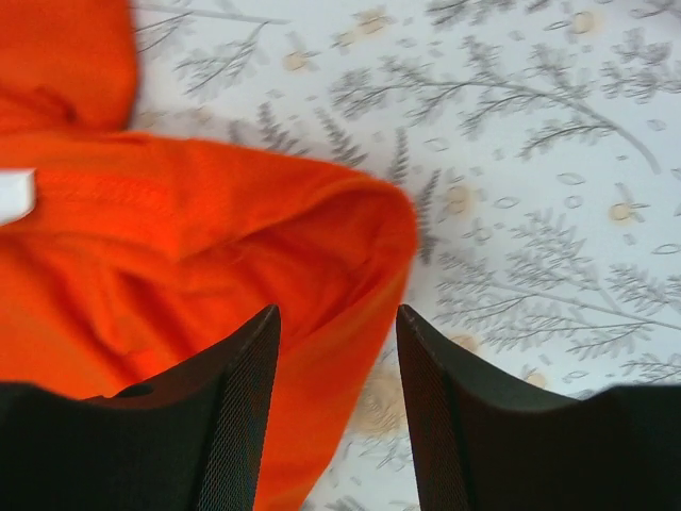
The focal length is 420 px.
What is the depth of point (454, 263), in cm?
21.7
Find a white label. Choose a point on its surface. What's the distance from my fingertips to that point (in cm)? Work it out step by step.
Where the fingertips would meet: pixel (336, 314), depth ≈ 14.9 cm
White label: pixel (17, 185), depth ≈ 18.9 cm
Forward = object depth − fingertip depth = 18.9 − 14.9 = 4.0 cm
Right of the fingertips ≈ -14.7 cm
Down from the fingertips ≈ -5.3 cm
Total distance = √(forward² + right² + down²) = √(4.0² + (-14.7)² + (-5.3)²) = 16.1 cm
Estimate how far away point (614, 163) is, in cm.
19.7
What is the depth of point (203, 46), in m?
0.216
